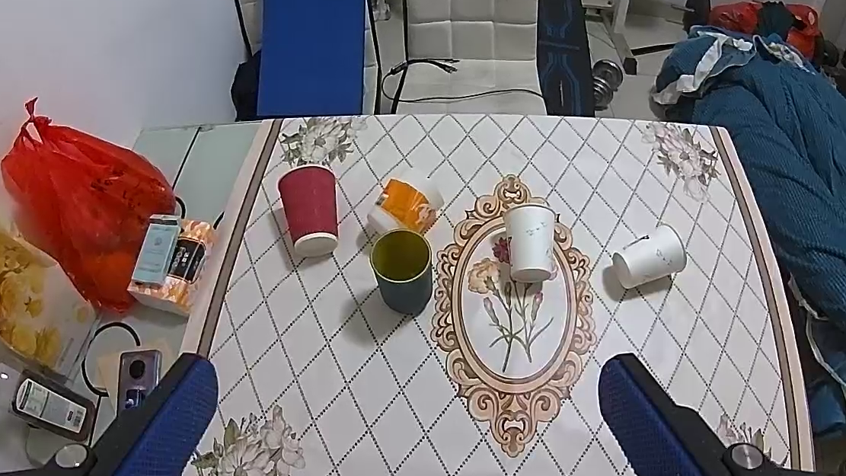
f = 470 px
Which edge of the image, left or right, should be trimmed inward to remove the small white cup at (531,222) while keeping the phone? -> right
If the small white cup at (531,222) is going to bump into the red cup at (307,188) by moving sideways, it has to move which way in the picture, left or right? -> left
If a scanner read this picture from top to bottom, which of the phone or the red cup at (307,188) would get scanned first? -> the red cup
After a horizontal flip of this frame, like a selfie preview, where would the red bag at (87,195) appear: right or left? -> right
If pixels are streamed from the bottom row upward, does the phone arrive before the small white cup at (531,222)? -> yes
Going by the picture, should the red bag at (87,195) be shifted right or left to make it less off-centre? -> right
